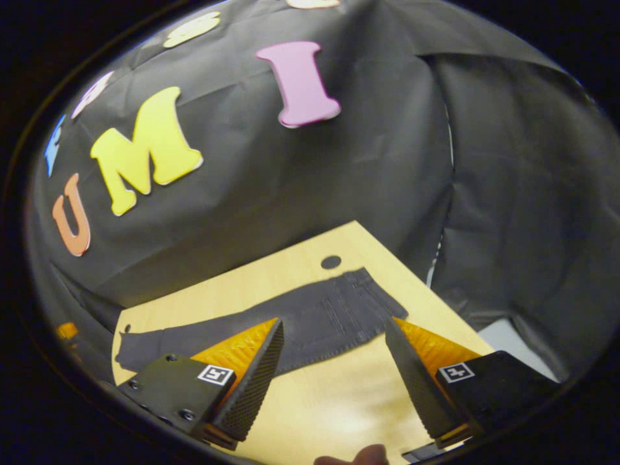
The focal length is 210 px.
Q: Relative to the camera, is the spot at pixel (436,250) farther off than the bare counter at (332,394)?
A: yep
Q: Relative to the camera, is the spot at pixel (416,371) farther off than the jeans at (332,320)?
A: nope
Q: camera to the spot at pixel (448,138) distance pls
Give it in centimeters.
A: 54.1 centimeters
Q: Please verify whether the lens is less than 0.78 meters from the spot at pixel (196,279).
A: yep
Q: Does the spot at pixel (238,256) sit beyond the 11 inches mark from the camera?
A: yep
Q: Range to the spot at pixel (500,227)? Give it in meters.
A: 0.544 meters
